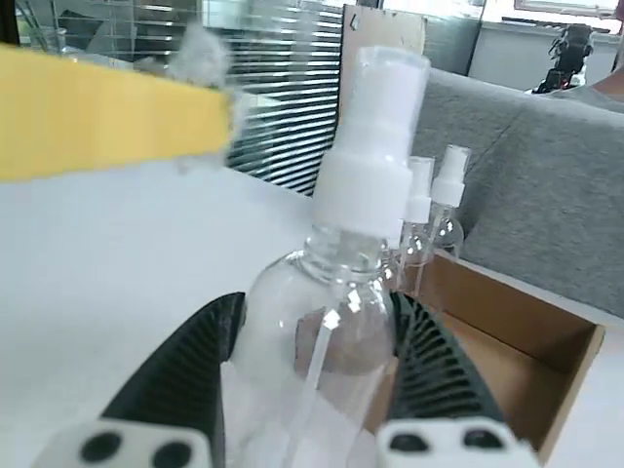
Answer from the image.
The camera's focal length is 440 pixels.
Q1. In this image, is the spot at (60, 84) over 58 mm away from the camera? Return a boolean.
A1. True

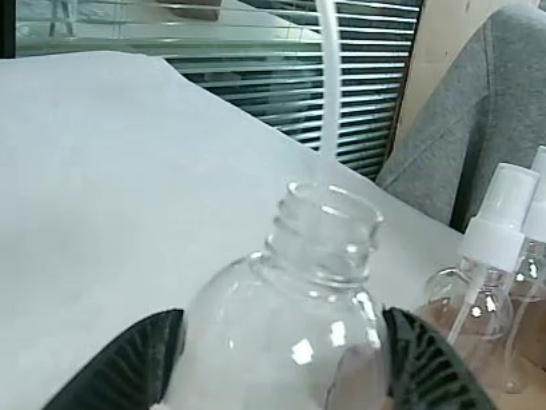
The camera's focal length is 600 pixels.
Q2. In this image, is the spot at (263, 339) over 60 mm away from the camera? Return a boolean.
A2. True

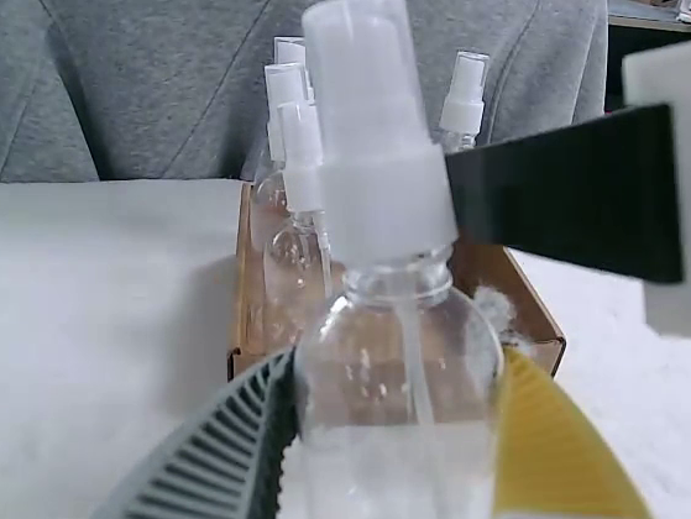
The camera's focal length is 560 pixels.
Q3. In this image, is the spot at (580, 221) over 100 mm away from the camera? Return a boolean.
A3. False

